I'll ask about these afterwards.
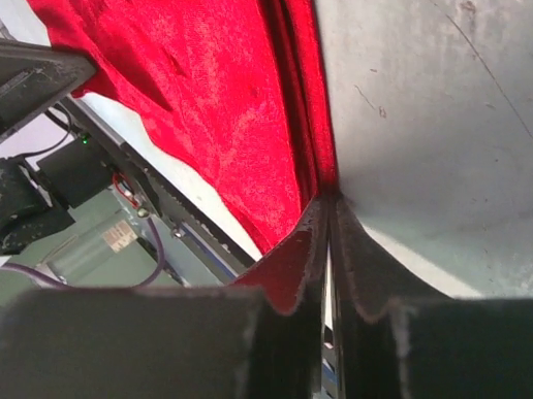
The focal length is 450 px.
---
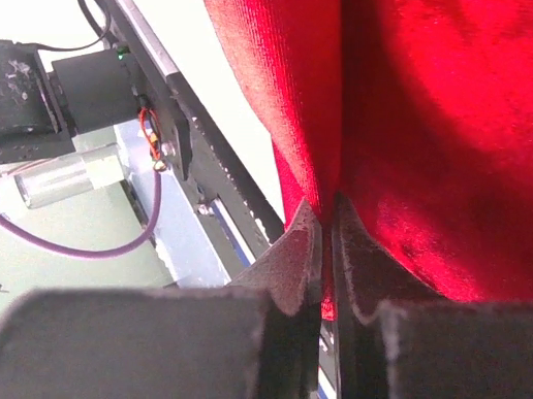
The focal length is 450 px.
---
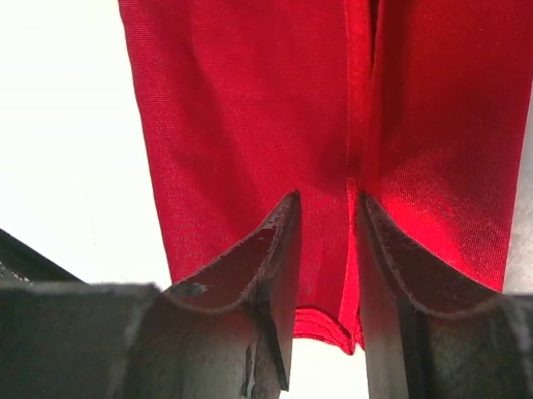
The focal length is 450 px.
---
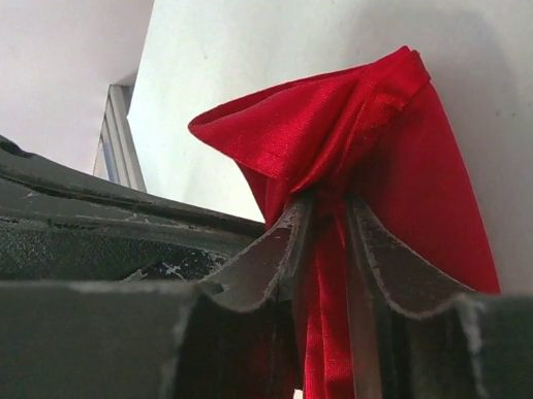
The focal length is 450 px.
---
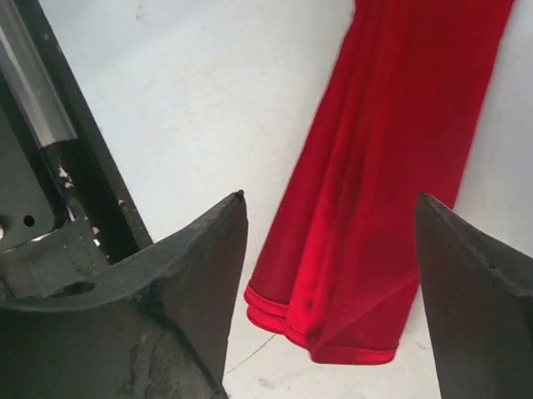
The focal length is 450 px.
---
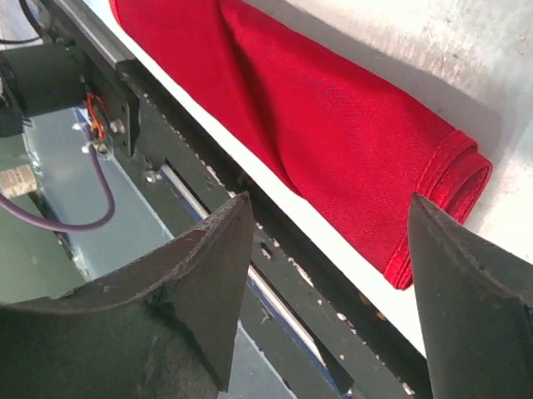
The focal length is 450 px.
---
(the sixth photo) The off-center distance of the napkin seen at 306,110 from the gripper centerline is one centimetre to the left.
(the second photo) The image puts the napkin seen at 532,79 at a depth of nine centimetres.
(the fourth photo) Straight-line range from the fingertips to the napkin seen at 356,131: four centimetres.
